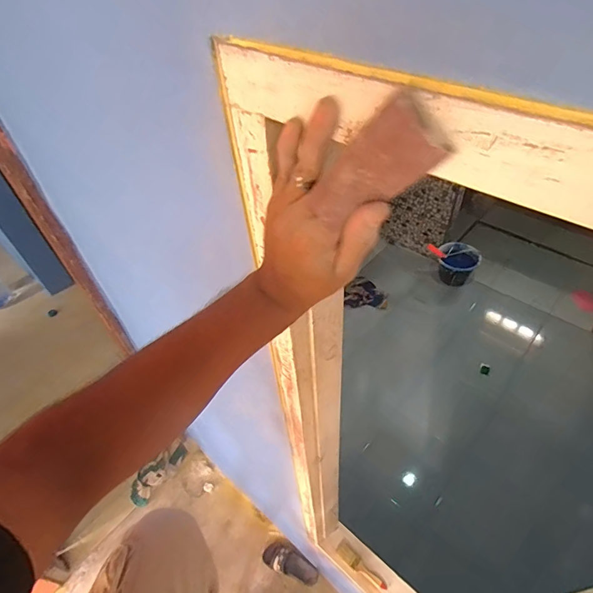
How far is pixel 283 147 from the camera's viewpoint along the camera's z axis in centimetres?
29.1

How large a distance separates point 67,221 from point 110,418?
0.998m

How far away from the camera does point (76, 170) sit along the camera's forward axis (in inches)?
41.50

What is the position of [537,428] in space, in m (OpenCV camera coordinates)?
(1.309, 0.718, 2.151)

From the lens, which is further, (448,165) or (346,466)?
(346,466)

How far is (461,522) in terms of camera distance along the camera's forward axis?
222.3 cm

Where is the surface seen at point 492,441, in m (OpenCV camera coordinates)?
(1.124, 0.830, 2.269)

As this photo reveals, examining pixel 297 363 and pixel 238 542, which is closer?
pixel 297 363

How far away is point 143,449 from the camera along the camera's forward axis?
0.308m

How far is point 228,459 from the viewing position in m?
1.710

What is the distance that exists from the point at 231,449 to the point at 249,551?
511 mm

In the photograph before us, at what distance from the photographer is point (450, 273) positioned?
2738mm

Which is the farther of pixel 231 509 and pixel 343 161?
pixel 231 509

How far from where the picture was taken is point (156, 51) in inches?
41.41

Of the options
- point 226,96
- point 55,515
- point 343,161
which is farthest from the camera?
point 226,96

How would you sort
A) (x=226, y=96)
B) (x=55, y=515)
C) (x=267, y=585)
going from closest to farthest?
(x=55, y=515), (x=226, y=96), (x=267, y=585)

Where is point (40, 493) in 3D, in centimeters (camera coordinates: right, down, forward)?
(-17.4, 13.4, 27.0)

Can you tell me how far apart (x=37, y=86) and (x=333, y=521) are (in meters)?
1.485

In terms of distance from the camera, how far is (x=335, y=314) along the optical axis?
564 mm

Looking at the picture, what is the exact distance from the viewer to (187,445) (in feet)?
6.609

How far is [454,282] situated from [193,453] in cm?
195.9

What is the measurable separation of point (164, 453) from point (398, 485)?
141.3 cm

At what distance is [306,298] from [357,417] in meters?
2.239
